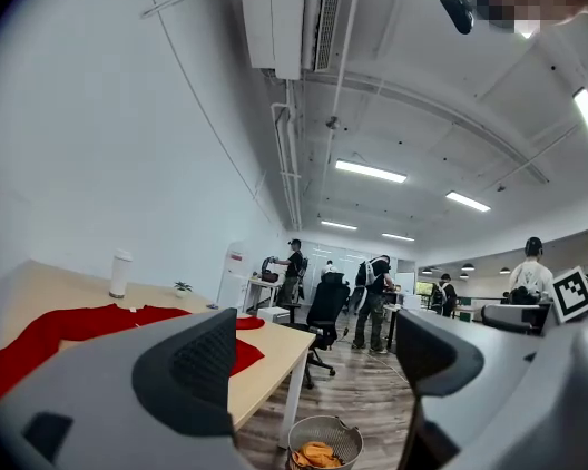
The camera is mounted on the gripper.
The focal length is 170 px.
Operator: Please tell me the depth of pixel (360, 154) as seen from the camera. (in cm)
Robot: 314.1 cm
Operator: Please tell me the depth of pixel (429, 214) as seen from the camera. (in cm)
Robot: 430.9 cm
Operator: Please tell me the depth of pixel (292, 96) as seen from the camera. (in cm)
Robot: 161.9 cm
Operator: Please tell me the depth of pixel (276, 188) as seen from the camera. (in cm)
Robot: 404.6 cm
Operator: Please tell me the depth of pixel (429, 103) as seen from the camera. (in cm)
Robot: 135.4 cm
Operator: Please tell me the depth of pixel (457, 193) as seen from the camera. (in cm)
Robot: 210.7 cm
